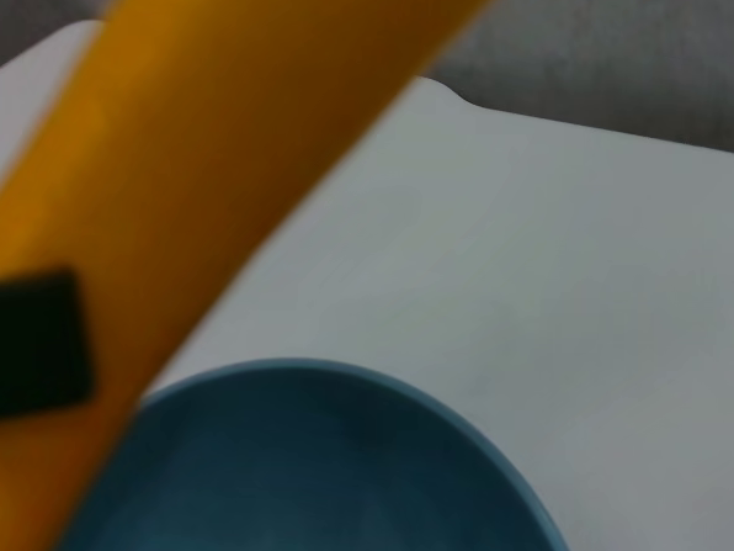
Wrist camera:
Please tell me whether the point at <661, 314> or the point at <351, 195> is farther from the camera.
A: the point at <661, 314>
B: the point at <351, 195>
B
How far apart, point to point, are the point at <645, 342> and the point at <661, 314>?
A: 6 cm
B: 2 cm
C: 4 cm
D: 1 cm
B
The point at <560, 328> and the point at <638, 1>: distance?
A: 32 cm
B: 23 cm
B
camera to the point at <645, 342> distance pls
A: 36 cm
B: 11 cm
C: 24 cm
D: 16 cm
A
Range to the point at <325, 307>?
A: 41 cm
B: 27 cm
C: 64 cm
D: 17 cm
A
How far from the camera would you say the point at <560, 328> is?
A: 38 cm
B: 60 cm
A
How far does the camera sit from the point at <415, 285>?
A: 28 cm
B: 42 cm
B
